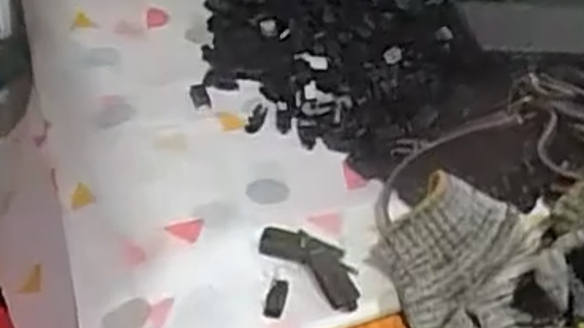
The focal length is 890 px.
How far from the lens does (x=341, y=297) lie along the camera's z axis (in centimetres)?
54.9

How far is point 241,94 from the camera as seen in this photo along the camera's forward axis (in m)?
0.730

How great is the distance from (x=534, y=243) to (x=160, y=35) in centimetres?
40.1

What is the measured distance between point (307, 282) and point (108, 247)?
0.469 ft

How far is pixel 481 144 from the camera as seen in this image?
0.645m

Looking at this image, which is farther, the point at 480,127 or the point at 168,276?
the point at 480,127

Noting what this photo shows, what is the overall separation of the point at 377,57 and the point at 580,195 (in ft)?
0.793

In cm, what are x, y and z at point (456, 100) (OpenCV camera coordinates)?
(12.9, -5.0, 70.2)

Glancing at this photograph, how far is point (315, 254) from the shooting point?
1.893 ft

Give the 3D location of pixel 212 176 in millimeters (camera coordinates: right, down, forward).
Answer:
(-57, 9, 648)

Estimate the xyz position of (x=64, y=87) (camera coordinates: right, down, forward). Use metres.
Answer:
(-0.187, -0.062, 0.731)

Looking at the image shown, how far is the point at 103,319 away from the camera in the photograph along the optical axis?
0.548 metres

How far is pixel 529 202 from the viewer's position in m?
0.660

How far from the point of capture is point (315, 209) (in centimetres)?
62.4

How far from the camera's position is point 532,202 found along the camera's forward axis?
2.165 ft

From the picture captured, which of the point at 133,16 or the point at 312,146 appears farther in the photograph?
the point at 133,16

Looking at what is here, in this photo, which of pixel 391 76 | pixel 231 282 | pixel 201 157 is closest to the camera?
pixel 231 282

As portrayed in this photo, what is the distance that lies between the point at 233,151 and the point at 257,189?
49 mm

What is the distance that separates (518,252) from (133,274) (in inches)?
9.63

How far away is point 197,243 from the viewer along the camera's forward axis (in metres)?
0.588

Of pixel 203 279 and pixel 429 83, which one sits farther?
pixel 429 83

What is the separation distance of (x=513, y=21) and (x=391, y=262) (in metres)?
0.280

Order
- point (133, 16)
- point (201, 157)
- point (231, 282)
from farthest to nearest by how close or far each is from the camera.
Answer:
point (133, 16), point (201, 157), point (231, 282)
